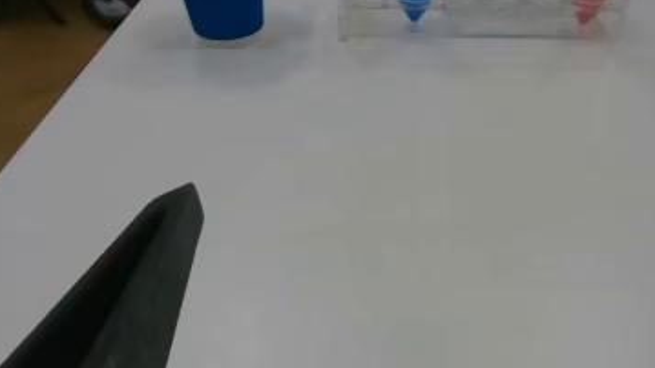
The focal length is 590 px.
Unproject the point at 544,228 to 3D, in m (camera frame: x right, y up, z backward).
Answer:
(0.121, -0.025, -0.318)

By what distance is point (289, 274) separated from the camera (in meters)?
0.303

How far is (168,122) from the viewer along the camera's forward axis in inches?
16.55

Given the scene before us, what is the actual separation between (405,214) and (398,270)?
44mm

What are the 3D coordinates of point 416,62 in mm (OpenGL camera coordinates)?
(72, 96, -473)

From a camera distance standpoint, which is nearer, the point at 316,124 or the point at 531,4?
the point at 316,124

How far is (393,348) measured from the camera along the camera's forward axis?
0.860ft

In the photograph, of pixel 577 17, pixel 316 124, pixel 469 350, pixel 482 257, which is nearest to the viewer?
pixel 469 350

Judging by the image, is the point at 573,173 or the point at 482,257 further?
the point at 573,173

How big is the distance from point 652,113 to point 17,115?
1829 millimetres

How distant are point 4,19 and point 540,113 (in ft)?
8.060

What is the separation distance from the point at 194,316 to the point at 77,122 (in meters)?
0.205

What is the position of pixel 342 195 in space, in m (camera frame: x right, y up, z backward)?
(0.009, -0.007, -0.350)

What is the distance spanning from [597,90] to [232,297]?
312 mm

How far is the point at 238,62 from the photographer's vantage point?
0.484 metres

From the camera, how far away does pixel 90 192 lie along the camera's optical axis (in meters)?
0.366

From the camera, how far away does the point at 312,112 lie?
42.3cm

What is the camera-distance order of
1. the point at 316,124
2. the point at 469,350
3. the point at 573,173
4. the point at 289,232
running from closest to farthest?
the point at 469,350
the point at 289,232
the point at 573,173
the point at 316,124

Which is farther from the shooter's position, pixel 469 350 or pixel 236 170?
pixel 236 170

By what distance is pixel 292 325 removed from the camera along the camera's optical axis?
27.7 cm

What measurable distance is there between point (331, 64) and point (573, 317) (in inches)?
11.18

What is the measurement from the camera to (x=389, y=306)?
28.2 cm

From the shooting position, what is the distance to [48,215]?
35.1cm
